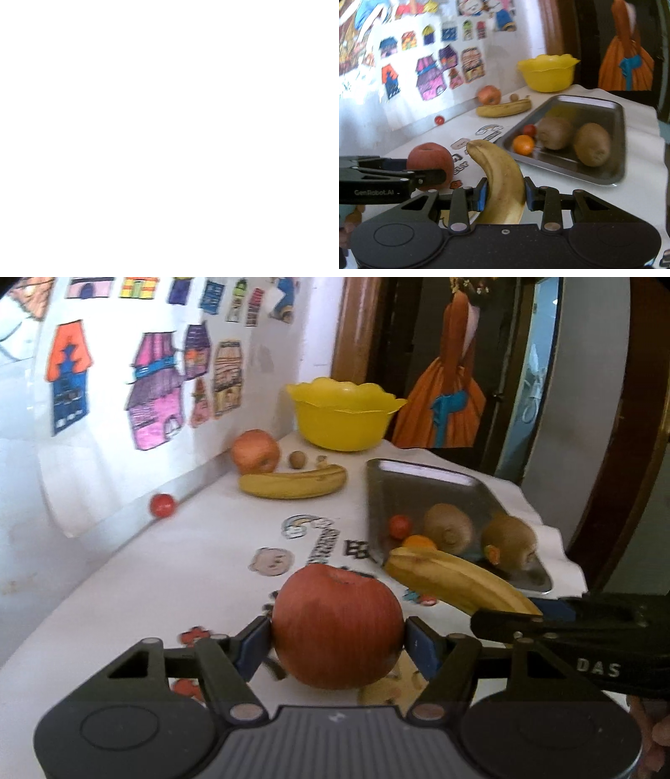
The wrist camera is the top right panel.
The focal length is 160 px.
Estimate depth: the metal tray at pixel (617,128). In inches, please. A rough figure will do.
Roughly 10 inches from the viewpoint.
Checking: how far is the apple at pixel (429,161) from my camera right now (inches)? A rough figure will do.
It's 7 inches away.
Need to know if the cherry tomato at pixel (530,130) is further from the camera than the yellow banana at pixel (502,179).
Yes.
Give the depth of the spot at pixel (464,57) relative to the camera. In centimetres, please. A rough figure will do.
About 41 centimetres from the camera.
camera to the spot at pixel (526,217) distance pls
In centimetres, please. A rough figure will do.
Around 15 centimetres.
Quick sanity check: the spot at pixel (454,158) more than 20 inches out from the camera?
No.
